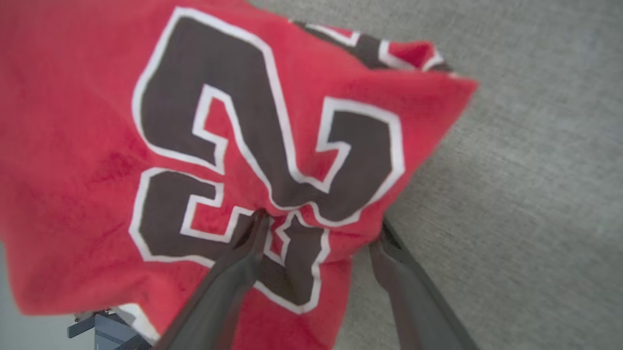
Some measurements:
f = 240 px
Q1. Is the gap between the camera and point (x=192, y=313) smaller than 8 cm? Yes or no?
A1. yes

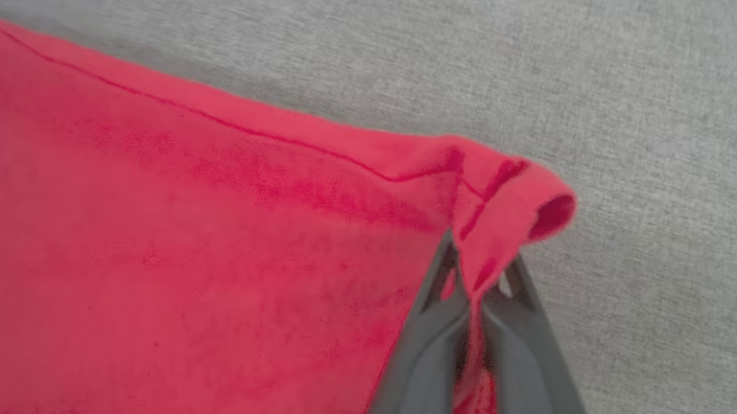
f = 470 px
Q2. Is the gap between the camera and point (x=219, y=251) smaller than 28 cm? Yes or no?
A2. yes

